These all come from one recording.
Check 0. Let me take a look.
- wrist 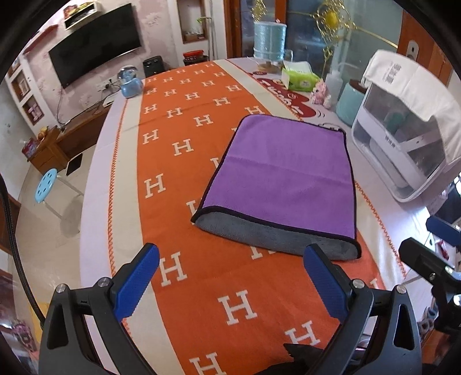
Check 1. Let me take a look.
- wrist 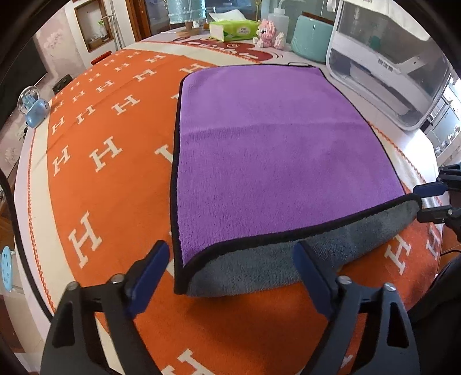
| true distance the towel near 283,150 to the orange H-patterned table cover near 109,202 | 19.3 cm. |
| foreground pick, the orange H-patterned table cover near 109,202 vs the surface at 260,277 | The surface at 260,277. |
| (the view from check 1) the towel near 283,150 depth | 17.6 cm. |
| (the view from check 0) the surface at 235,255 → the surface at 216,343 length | 14.7 cm. |
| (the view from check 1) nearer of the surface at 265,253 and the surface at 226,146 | The surface at 265,253. |
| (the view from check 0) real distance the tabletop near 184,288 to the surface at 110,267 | 15.5 cm. |
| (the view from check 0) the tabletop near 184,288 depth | 24.0 cm. |
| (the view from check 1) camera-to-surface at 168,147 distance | 18.7 cm. |
